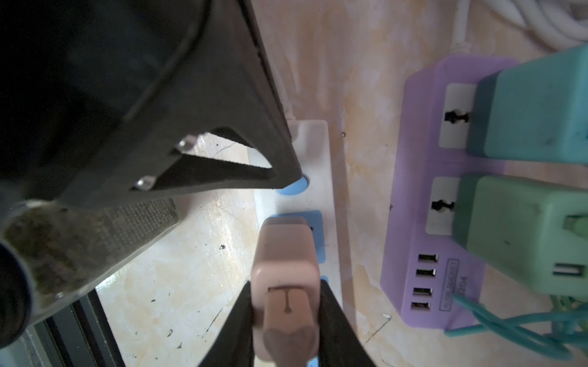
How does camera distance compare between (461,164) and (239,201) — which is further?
(239,201)

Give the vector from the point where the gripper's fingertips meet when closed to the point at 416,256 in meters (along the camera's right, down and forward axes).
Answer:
(0.083, -0.002, 0.034)

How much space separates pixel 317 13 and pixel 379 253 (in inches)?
6.70

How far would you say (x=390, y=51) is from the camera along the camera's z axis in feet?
0.463

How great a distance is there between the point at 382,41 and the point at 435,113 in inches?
2.39

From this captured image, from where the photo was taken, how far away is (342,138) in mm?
150

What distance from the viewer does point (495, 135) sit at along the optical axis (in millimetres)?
100

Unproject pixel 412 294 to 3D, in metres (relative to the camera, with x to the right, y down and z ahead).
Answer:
(0.082, 0.073, 0.133)

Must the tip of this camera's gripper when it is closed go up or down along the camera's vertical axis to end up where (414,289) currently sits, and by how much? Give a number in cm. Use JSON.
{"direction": "down", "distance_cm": 2.0}

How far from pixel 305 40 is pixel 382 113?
0.235 ft

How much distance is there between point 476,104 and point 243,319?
0.151 meters

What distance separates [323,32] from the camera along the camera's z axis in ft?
0.463

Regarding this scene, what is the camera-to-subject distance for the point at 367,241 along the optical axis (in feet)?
0.526

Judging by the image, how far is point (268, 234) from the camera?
0.093 meters

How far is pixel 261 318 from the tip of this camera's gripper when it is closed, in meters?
0.024

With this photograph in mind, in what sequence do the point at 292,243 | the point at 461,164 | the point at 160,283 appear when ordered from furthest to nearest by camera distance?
1. the point at 160,283
2. the point at 461,164
3. the point at 292,243

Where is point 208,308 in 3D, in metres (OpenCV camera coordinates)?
(-0.066, 0.107, 0.174)

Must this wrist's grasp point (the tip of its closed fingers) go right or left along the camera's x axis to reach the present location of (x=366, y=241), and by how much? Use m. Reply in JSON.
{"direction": "right", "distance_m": 0.064}

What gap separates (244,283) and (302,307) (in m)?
0.121

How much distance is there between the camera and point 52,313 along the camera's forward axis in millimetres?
83

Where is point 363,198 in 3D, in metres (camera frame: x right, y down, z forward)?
(0.059, 0.017, 0.156)

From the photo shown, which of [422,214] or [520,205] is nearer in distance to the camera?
[520,205]

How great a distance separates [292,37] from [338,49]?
33 millimetres

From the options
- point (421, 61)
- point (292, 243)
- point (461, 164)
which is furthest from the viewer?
point (421, 61)

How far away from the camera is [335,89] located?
0.146m

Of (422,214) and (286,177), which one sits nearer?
(286,177)

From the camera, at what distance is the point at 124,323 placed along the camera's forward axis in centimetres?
18.0
